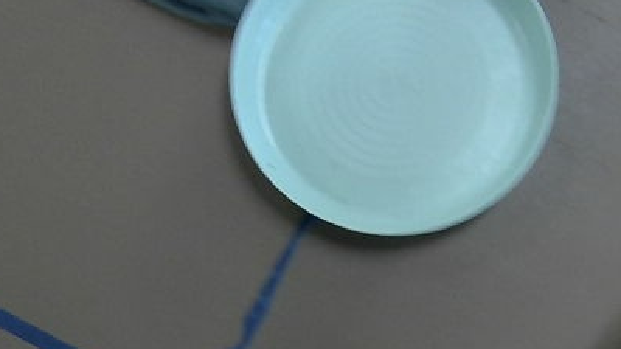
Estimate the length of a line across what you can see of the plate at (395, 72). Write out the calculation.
Actual size ≈ 18.9 cm
Opposite edges: (230, 78), (558, 78)
Size in the image = 558 - 230 = 328 px
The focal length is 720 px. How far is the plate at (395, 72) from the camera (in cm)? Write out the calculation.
Depth = focal length × actual size / size in the image = 720 × 18.9 / 328 = 41.5 cm
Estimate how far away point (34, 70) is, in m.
0.425
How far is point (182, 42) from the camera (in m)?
0.428
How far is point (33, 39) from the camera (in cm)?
42.7
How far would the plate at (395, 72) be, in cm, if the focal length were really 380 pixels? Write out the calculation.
Depth = focal length × actual size / size in the image = 380 × 18.9 / 328 = 21.9 cm
